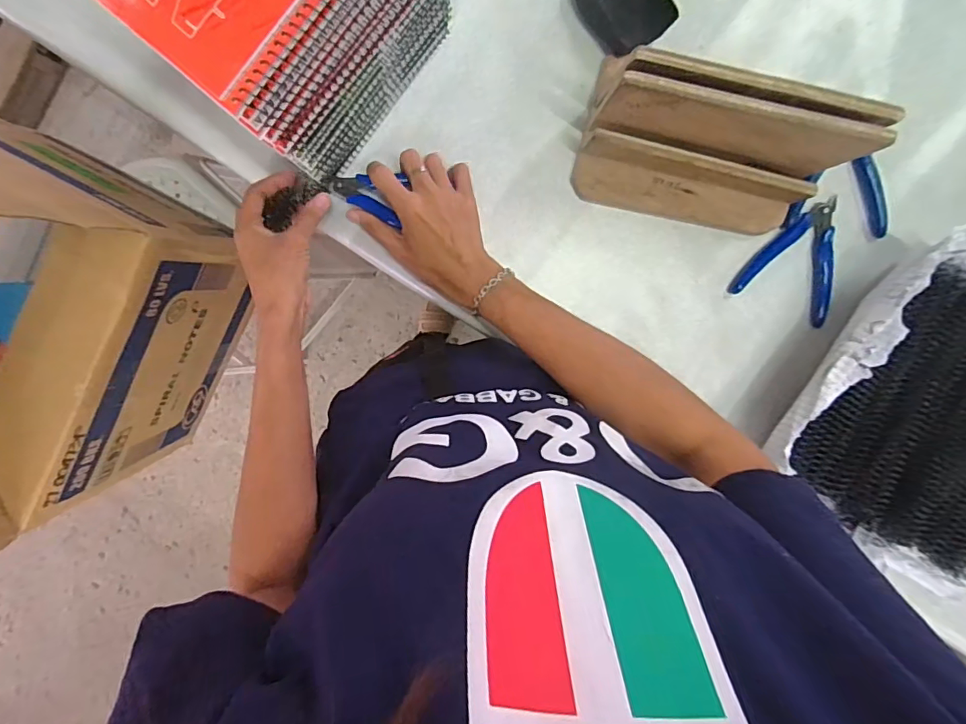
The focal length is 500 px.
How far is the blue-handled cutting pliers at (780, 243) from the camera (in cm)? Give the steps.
Opposite edges: (817, 202), (817, 328)
Physical size across the line of sight ≈ 12.0 cm
Size in pixels = 328 - 202 = 126 px
Depth = focal length · physical size / size in pixels = 500 · 12.0 / 126 = 47.6 cm
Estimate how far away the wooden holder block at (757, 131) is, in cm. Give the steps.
Opposite edges: (599, 70), (895, 140)
Physical size across the line of sight ≈ 25.8 cm
Size in pixels = √((895 - 599)² + (140 - 70)²) = 304 px
Depth = focal length · physical size / size in pixels = 500 · 25.8 / 304 = 42.4 cm
